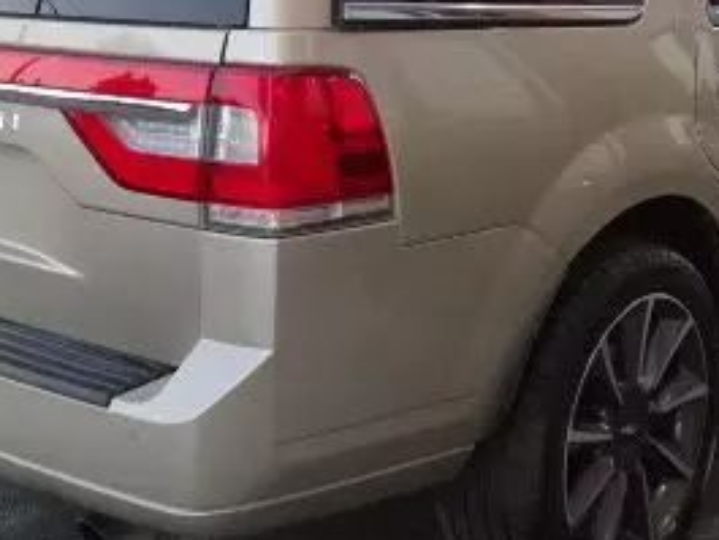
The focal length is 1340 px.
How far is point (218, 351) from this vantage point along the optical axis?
227 centimetres

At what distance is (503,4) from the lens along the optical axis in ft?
8.49

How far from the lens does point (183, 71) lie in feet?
7.33

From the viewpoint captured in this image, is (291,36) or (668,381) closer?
(291,36)

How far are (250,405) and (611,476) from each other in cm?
114

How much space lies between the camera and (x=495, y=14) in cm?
256

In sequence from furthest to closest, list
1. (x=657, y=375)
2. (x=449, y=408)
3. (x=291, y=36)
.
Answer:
(x=657, y=375), (x=449, y=408), (x=291, y=36)

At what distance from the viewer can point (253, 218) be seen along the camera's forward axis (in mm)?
2205

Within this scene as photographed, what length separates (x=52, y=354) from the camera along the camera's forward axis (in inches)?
98.6

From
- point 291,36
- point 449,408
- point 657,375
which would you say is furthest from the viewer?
point 657,375

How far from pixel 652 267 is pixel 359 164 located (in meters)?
0.97

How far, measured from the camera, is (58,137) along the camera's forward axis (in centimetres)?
240

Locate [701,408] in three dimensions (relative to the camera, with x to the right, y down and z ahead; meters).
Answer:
(0.83, 0.33, 3.34)

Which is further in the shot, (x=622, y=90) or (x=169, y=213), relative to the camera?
(x=622, y=90)

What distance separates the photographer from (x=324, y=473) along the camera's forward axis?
242cm

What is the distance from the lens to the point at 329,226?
226 cm

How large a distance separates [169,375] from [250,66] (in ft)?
1.83

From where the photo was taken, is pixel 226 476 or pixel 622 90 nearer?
pixel 226 476

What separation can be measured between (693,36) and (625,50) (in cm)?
32

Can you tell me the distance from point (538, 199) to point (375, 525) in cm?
130

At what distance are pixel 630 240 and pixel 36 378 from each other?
1346mm

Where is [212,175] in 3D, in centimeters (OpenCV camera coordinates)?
(-24, -16, 222)

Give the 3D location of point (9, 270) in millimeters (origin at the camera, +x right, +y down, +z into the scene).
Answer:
(-671, -1, 2584)
